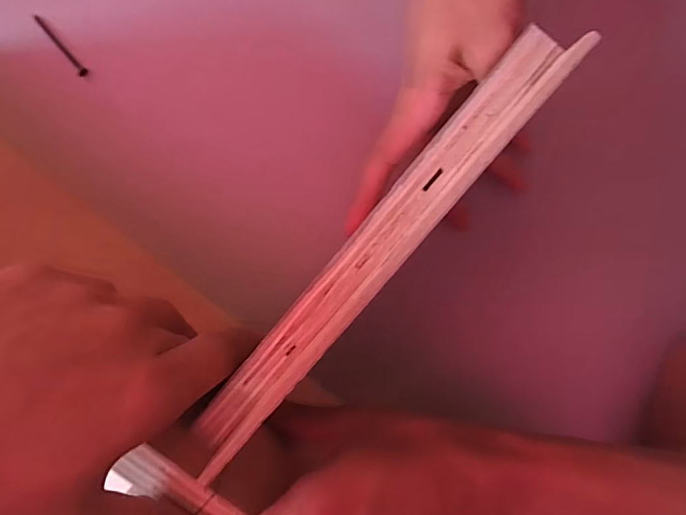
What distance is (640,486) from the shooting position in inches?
6.68

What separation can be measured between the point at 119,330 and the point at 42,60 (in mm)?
257

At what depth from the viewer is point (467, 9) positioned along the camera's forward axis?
251mm

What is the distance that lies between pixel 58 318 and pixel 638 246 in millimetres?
505

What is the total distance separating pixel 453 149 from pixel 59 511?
0.186 metres

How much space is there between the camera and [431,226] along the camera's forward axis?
0.174m

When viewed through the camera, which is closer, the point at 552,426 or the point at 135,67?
the point at 135,67

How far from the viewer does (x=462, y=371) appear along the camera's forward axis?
0.540 meters

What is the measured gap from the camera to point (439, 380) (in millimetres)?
553

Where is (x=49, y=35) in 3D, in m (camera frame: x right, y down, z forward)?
(-0.197, -0.149, 0.331)

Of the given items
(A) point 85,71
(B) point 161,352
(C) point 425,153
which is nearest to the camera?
(B) point 161,352

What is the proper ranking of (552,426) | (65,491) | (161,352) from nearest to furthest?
1. (65,491)
2. (161,352)
3. (552,426)

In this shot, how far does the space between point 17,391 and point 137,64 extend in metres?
0.281

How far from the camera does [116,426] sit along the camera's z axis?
0.504ft

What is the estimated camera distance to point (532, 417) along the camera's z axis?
463mm

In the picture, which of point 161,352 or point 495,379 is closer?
point 161,352

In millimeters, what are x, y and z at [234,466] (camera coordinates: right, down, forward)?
(-55, 107, 240)

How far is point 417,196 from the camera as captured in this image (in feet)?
0.641

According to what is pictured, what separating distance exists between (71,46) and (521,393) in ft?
1.592

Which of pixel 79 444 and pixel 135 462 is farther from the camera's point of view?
pixel 135 462

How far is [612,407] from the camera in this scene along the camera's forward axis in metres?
0.404

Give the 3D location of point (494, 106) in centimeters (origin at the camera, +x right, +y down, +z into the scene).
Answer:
(5.9, -5.9, 19.1)

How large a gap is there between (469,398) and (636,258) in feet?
0.719
